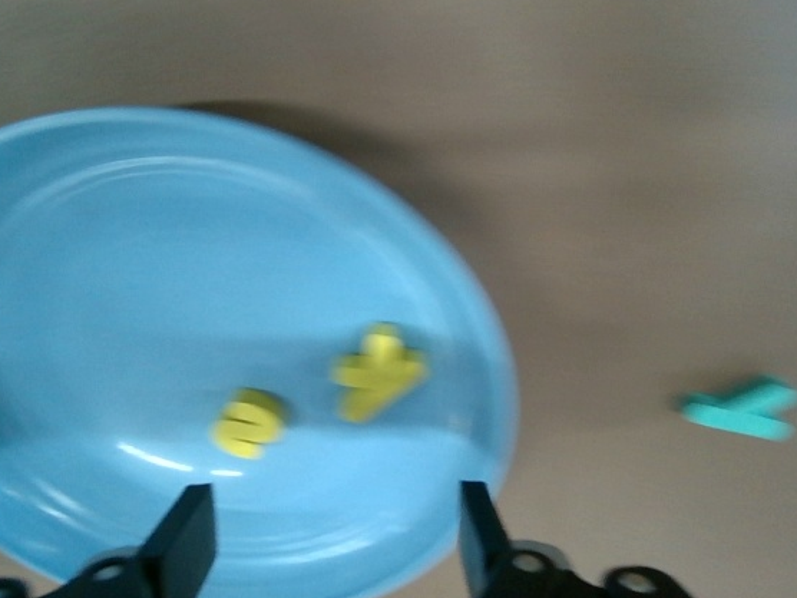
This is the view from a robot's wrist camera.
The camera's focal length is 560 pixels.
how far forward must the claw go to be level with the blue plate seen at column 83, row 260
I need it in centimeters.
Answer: 1.1 centimeters.
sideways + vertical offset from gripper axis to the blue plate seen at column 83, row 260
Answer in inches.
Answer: Left 3.1 inches / up 2.8 inches.
